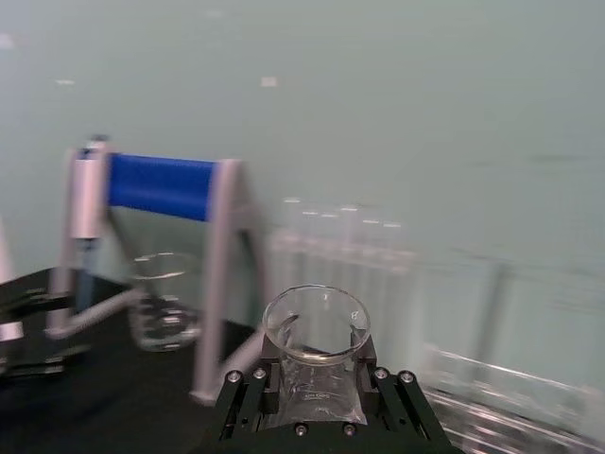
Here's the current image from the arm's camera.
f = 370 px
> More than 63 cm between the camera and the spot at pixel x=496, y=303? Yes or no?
No
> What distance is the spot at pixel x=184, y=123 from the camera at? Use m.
0.533
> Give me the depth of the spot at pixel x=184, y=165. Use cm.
43.5
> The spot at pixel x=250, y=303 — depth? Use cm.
56.7
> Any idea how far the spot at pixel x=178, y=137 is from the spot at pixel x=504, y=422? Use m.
0.539
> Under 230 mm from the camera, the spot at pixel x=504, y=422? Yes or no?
No
